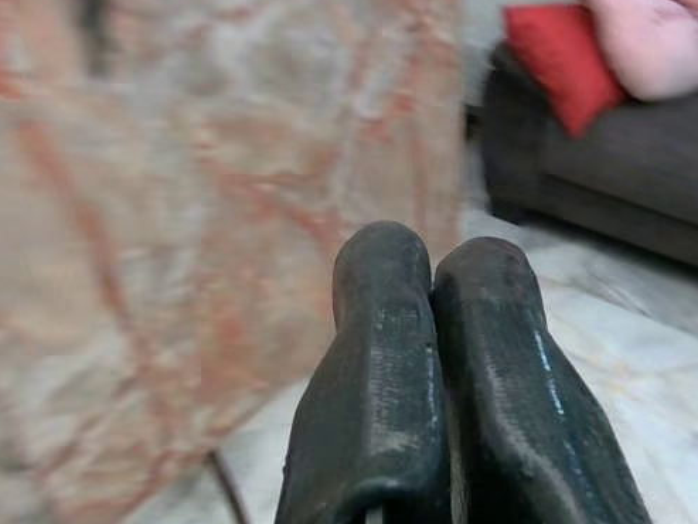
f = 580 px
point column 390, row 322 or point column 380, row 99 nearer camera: point column 390, row 322
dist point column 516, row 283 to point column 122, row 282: 65.8 cm
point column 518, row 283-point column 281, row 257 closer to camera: point column 518, row 283
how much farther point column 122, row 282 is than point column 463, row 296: 59.5 cm
